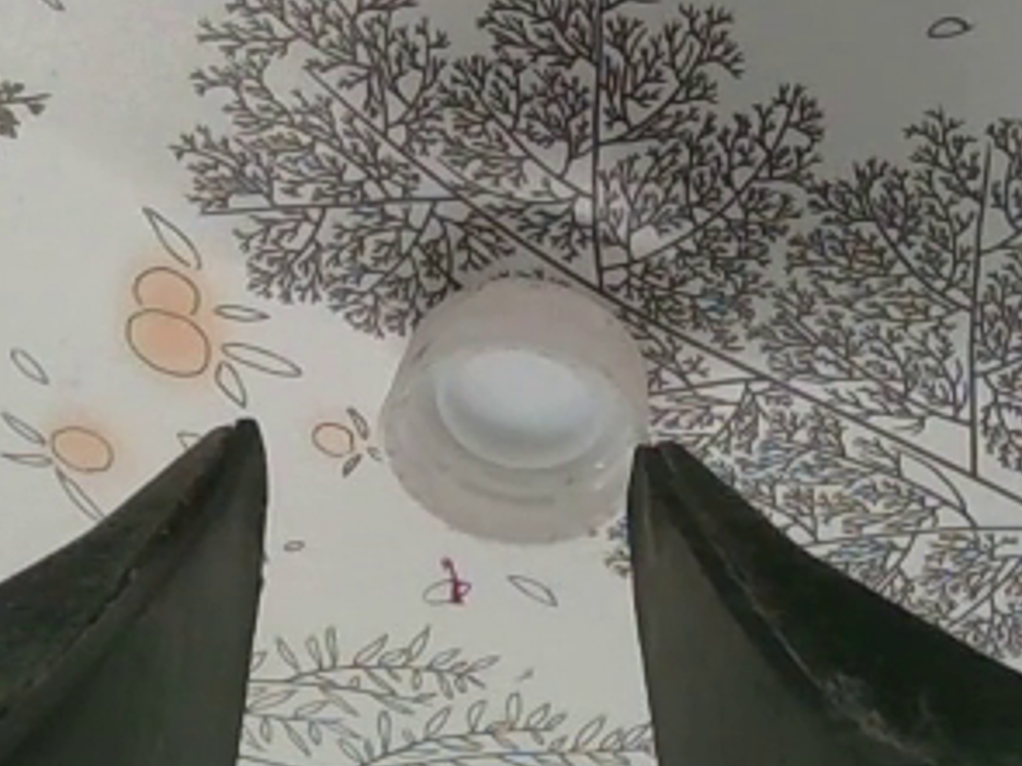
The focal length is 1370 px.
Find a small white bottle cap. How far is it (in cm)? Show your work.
Location: (517, 386)
Edges: (478, 532), (557, 284)
Size in the image = √((557 − 478)² + (532 − 284)²) = 260 px
True size ≈ 3.3 cm
Depth = focal length × true size ÷ size in the image = 1370 × 3.3 ÷ 260 = 17.4 cm
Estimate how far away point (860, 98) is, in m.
0.142
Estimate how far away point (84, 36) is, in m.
0.151
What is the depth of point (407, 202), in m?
0.157
